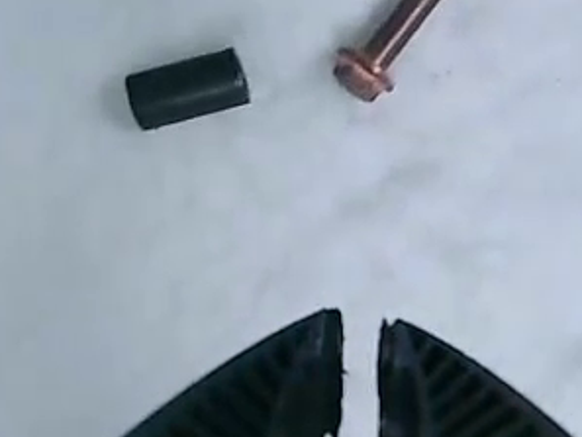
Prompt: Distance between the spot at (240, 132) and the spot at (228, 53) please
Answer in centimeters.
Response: 2.5 cm

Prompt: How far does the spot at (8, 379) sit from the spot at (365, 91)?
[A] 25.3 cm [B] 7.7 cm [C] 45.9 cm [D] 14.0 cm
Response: [D]

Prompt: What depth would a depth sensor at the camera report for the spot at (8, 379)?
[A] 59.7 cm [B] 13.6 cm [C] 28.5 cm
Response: [C]

